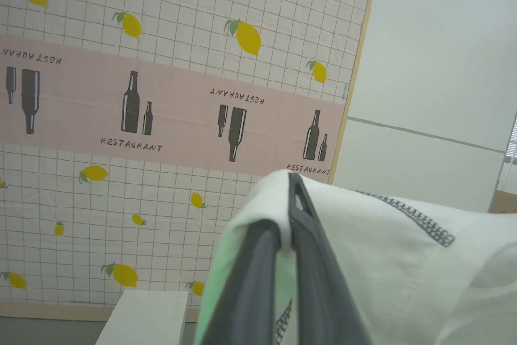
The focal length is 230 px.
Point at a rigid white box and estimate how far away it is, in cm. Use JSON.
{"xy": [145, 316], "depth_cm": 71.8}
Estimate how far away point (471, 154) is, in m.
1.25
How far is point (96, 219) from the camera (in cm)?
73.7
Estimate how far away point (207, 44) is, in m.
0.70
